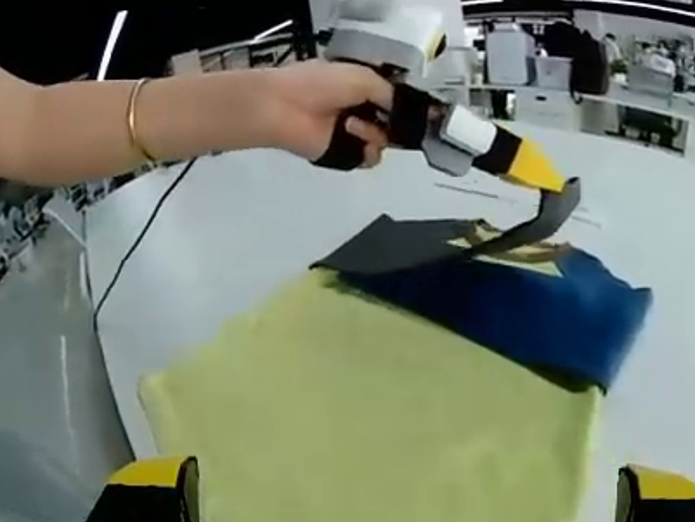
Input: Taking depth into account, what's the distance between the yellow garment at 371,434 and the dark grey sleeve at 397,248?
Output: 25.1 cm
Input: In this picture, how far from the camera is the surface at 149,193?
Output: 112.6 cm
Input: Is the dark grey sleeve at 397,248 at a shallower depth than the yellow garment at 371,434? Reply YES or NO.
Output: NO
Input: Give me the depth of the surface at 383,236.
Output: 47.7 cm
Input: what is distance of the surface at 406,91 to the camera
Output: 20.7 cm
